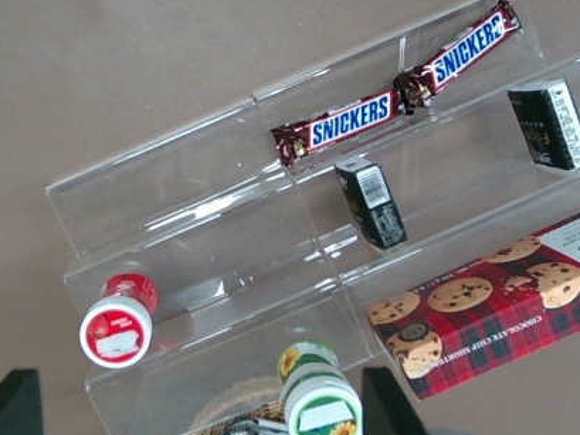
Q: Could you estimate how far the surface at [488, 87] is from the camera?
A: Roughly 23.1 inches.
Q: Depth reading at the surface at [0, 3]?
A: The surface at [0, 3] sits about 20.3 inches away.
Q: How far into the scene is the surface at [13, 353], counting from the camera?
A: About 23.1 inches from the camera.
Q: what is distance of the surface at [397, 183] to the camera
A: Roughly 23.8 inches from the viewpoint.
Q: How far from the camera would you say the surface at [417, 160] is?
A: 23.7 inches or so.
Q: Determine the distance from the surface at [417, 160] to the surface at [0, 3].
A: Around 17.6 inches.
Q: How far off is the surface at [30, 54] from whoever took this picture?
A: 20.7 inches.
